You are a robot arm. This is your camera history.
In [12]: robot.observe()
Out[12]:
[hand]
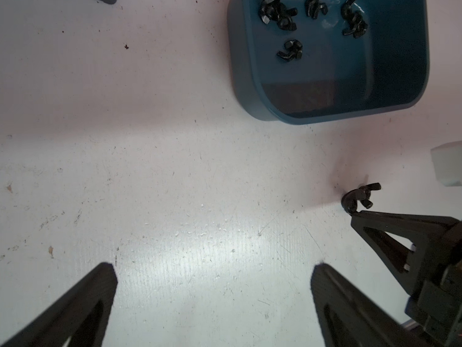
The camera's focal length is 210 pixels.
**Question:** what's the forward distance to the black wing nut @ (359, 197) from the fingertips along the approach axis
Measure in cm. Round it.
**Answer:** 18

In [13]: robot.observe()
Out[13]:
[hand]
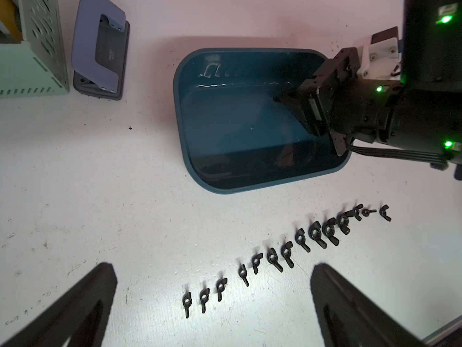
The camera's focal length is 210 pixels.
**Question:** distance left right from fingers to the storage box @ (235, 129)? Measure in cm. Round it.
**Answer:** right: 4

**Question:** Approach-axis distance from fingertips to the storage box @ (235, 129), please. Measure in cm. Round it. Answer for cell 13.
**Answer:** 24

